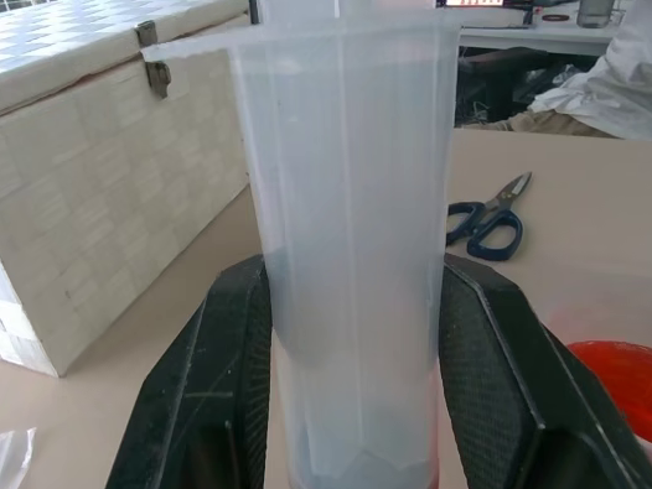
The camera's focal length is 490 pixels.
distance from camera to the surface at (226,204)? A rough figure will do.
0.45 meters
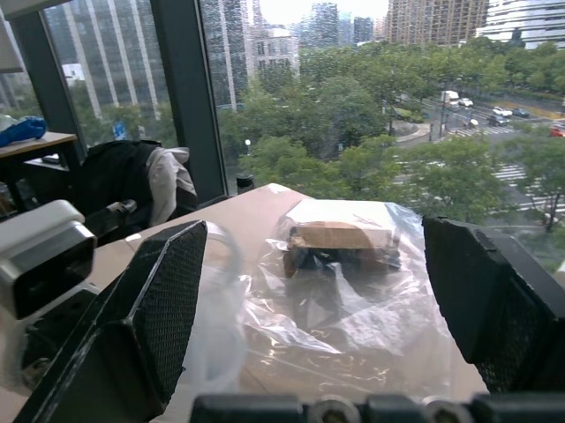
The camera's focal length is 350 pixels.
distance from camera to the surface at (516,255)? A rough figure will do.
0.07 meters
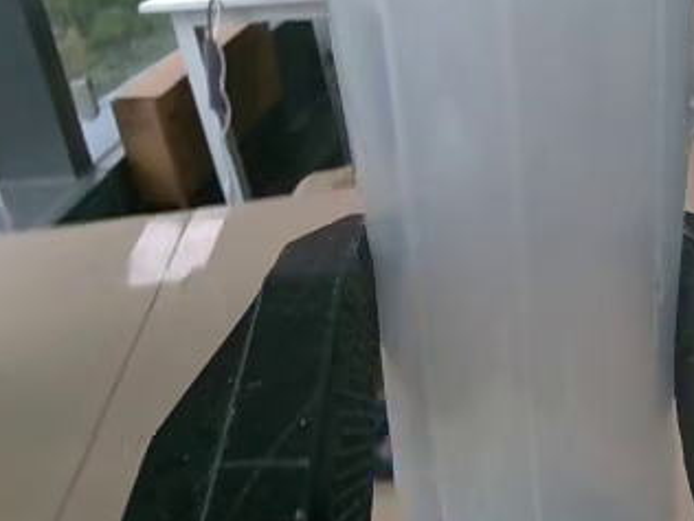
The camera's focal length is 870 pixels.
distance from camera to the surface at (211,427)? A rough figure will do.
0.07 meters
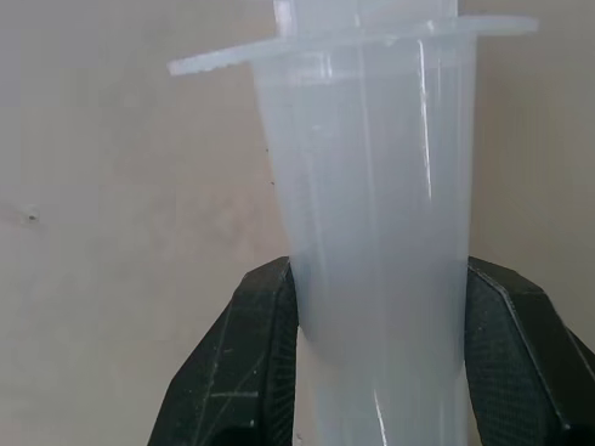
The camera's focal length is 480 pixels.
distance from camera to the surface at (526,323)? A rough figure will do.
0.07 meters
